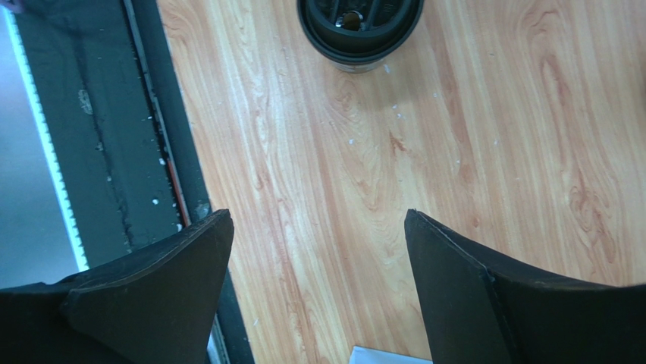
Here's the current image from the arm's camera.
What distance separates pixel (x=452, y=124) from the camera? 321 mm
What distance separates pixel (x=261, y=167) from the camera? 341 mm
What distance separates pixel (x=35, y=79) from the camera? 351 mm
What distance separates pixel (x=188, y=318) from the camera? 101 mm
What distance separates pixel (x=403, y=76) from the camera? 322 mm
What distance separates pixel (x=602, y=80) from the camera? 305 mm
